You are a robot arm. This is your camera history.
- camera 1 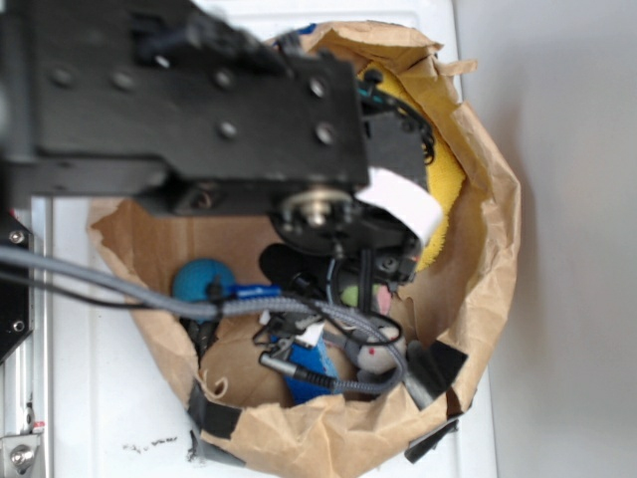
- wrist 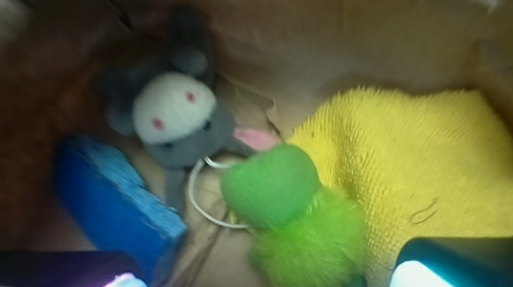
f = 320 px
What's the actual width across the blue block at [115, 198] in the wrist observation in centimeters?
3.2 cm.
